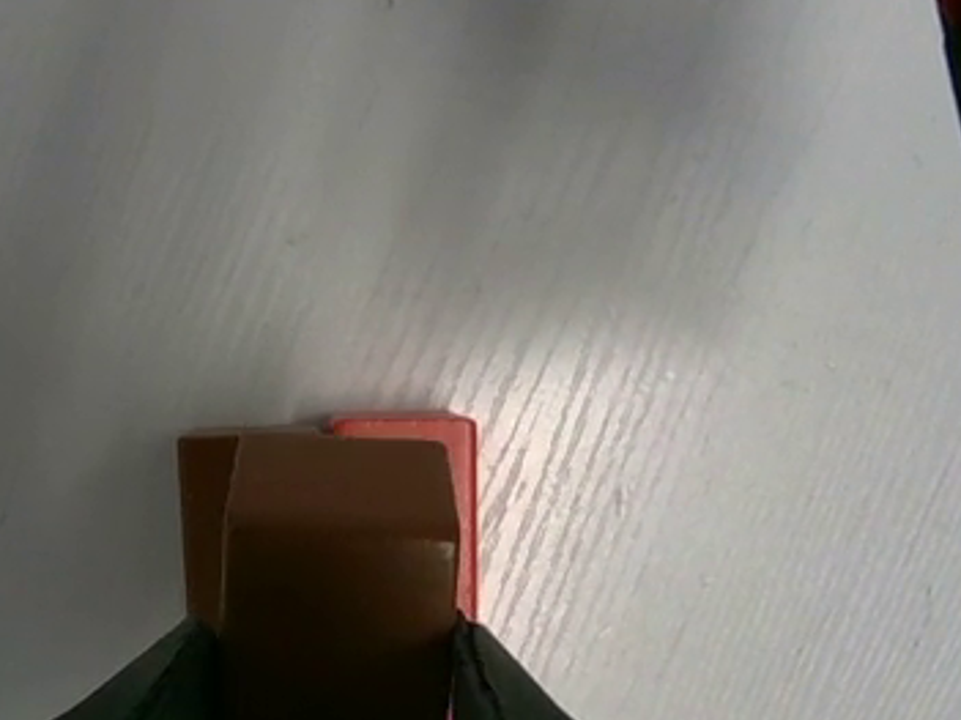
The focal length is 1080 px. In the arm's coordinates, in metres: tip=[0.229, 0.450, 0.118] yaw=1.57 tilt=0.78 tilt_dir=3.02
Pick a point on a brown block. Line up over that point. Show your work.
Brown block: pixel (338, 617)
Where the gripper would land: (333, 642)
Error right in the picture ≈ -0.001 m
Error up in the picture ≈ 0.006 m
Picture right, in the arm's axes = (cos(yaw), sin(yaw)) = (cos(1.57), sin(1.57)) = (0.001, 1.000)
Picture up, in the arm's axes = (-sin(yaw), cos(yaw)) = (-1.000, 0.001)
Move = error right × picture right + error up × picture up = -0.001 × (0.001, 1.000) + 0.006 × (-1.000, 0.001) = (-0.006, -0.001) m
Target = tip + move = (0.229, 0.450) + (-0.006, -0.001) = (0.223, 0.449) m
Length of the move = √((-0.006)² + (-0.001)²) = 0.006 m
Lined up before the move (within 0.02 m)? 0.006 < 0.02, so yes
